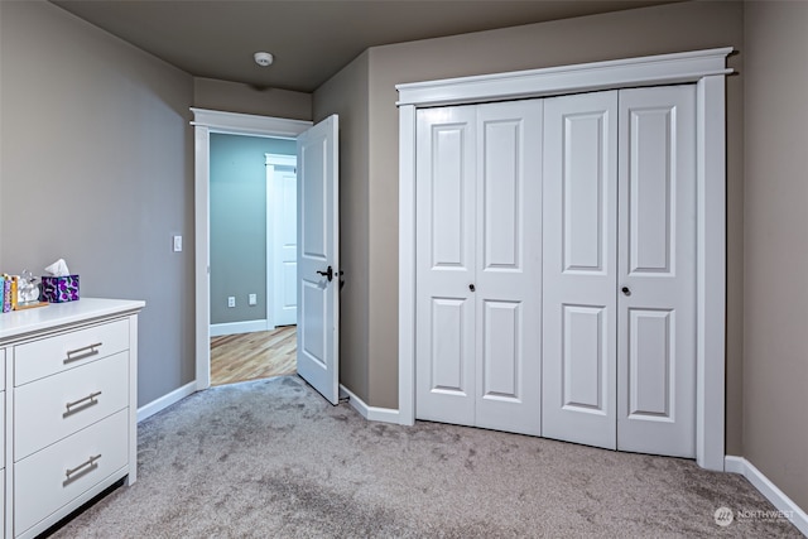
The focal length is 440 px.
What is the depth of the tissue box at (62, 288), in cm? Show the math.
Edges: (40, 288), (79, 288)
Actual size ~ 18.5 cm
Size in the image = 79 - 40 = 39 px
Depth = focal length * actual size / size in the image = 440 * 18.5 / 39 = 208.7 cm
